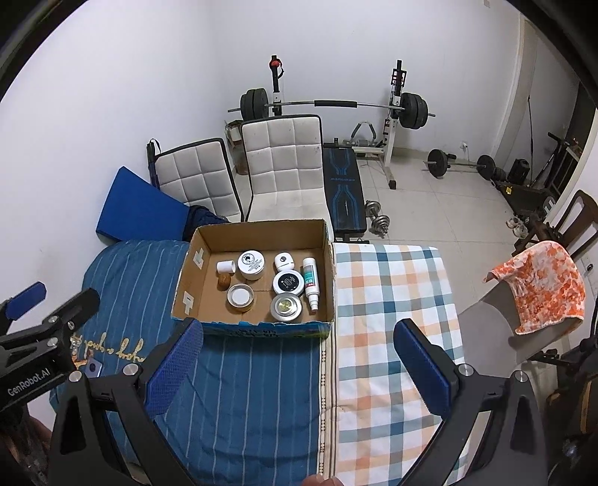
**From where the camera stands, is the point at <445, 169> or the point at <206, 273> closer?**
The point at <206, 273>

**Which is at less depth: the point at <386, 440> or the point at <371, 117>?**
The point at <386, 440>

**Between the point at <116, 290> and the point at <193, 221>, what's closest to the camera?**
The point at <116, 290>

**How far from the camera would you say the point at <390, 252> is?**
598 millimetres

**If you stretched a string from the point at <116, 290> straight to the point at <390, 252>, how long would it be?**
826 millimetres

